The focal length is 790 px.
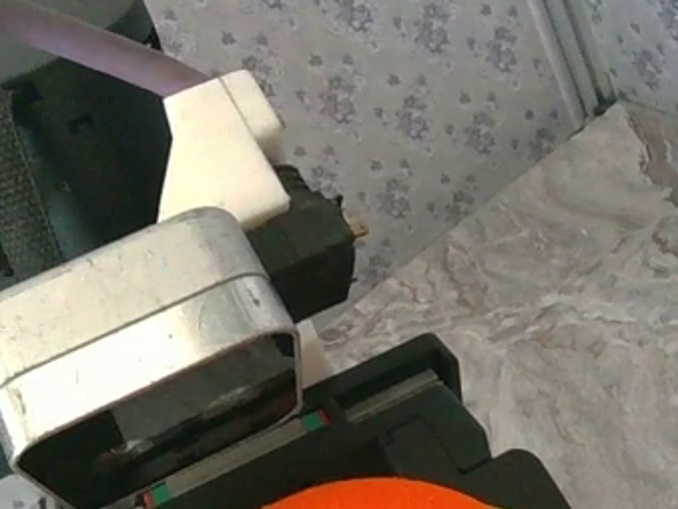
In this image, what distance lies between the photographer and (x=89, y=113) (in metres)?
0.177

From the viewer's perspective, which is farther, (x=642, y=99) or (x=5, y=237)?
(x=642, y=99)

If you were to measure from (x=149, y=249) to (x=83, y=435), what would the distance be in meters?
0.026

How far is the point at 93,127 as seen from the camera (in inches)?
7.07

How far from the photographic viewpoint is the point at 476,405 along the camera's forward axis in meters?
0.626

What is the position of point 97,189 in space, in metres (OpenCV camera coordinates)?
(-0.058, -0.016, 0.188)

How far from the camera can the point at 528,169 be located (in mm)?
890

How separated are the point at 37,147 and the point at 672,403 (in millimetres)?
491

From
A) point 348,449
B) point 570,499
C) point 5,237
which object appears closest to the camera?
point 348,449

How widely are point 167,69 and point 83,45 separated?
0.016m

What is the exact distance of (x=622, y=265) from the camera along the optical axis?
26.11 inches

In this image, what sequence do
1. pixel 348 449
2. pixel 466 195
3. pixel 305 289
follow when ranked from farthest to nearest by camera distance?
pixel 466 195, pixel 348 449, pixel 305 289

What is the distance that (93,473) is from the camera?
0.111 metres

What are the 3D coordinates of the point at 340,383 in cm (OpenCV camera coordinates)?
(0.0, 2.8, 16.6)

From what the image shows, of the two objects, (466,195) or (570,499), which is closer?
(570,499)

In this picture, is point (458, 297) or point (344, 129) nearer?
point (458, 297)

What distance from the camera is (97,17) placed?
0.593 feet

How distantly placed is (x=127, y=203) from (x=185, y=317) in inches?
3.94

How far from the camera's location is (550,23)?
32.64 inches

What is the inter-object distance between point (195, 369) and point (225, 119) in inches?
1.88

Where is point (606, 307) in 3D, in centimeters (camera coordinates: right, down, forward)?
(21.5, 4.4, 63.8)

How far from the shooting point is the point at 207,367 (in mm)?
101

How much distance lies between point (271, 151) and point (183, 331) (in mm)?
41
